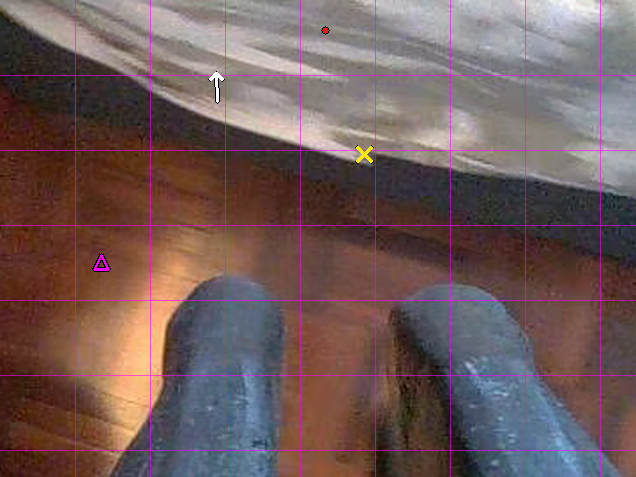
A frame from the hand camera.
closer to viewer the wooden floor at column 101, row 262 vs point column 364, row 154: Point column 364, row 154.
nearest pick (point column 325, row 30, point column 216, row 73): Point column 325, row 30.
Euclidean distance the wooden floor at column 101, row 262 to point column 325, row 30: 37.5 cm.
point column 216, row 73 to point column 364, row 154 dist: 12.3 cm.
